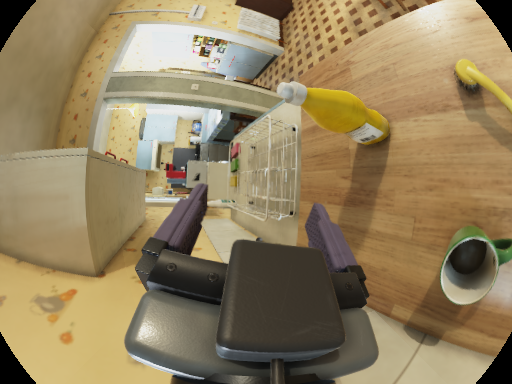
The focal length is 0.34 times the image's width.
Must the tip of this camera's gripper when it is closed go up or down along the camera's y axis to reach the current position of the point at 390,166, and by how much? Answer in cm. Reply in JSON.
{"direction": "up", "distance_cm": 6.0}

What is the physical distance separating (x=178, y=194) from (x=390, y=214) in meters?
3.633

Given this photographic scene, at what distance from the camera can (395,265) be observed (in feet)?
0.742

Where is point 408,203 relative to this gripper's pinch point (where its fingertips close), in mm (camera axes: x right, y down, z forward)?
(254, 6, 60)

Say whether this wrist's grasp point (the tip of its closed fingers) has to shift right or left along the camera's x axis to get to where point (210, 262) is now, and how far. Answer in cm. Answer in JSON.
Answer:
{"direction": "left", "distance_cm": 2.2}

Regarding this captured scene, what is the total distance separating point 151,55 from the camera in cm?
249.2

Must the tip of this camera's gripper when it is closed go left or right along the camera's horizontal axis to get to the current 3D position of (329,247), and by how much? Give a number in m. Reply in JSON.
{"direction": "right", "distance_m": 0.045}

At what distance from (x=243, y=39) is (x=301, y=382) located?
9.729 feet

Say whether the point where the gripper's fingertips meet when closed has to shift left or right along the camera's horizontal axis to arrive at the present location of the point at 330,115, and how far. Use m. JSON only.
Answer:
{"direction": "right", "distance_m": 0.098}

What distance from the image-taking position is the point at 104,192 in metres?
0.380

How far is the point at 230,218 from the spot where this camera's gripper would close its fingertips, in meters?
1.118

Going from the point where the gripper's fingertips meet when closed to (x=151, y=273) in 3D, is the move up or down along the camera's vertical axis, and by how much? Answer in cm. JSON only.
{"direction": "down", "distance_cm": 1.9}

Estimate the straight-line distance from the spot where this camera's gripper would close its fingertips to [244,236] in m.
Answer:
0.687

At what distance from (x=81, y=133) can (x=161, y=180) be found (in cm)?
267.4

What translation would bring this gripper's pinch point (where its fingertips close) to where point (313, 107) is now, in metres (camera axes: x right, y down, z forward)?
(0.070, -0.121, 0.041)

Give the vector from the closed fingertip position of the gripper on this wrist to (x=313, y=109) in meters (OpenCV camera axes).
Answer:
(0.071, -0.120, 0.045)

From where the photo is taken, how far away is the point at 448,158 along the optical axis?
0.480ft

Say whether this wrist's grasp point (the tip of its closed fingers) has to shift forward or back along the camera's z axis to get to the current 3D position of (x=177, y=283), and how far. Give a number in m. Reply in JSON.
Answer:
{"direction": "back", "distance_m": 0.102}

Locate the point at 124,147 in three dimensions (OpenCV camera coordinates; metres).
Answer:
(-3.175, -1.075, 3.322)

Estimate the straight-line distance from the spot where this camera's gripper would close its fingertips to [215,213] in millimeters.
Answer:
1364
